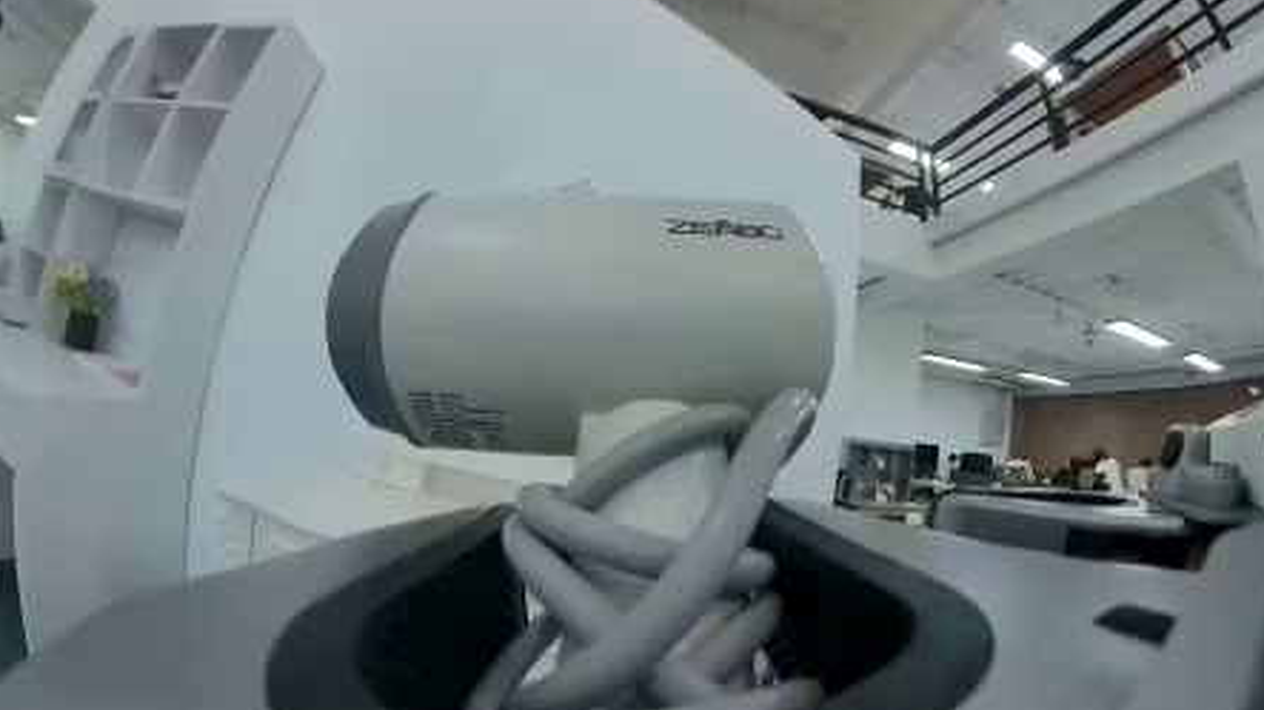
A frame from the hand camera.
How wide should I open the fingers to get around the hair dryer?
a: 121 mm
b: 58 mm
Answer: b: 58 mm
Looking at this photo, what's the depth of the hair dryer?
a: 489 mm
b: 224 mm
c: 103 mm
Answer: c: 103 mm
